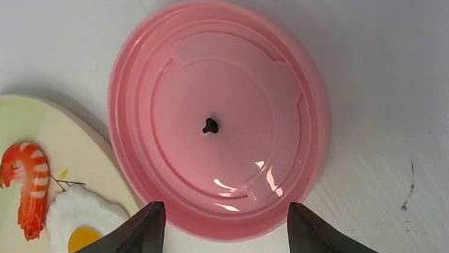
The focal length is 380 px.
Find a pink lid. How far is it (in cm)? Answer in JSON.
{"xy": [218, 103], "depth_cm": 19.8}
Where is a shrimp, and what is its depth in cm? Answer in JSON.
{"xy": [25, 166], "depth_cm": 26.5}
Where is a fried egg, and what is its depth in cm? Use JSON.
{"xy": [79, 217], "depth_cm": 26.2}
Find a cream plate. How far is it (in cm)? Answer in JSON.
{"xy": [79, 156], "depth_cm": 25.1}
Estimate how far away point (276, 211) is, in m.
0.194
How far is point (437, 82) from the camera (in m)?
0.153
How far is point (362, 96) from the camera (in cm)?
16.8
